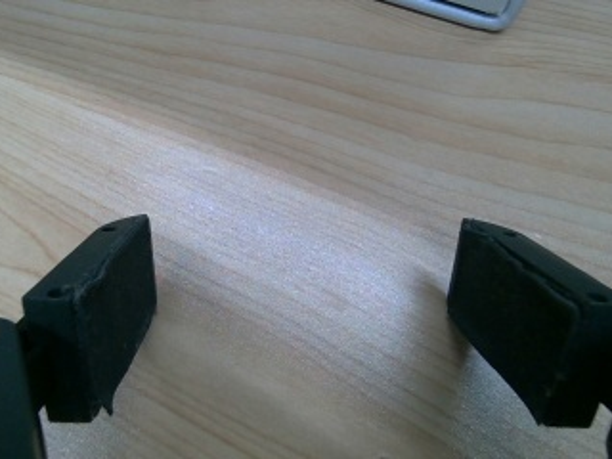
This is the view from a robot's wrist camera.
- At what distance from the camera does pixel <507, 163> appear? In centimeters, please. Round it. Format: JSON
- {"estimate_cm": 13}
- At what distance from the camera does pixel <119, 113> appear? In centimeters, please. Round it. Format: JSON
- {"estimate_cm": 13}
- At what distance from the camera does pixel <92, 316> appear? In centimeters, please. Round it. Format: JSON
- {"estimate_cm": 6}
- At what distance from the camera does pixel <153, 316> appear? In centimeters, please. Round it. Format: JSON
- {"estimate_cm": 10}
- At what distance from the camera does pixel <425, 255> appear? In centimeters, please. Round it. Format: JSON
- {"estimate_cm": 11}
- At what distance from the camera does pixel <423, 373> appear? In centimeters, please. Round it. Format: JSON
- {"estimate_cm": 10}
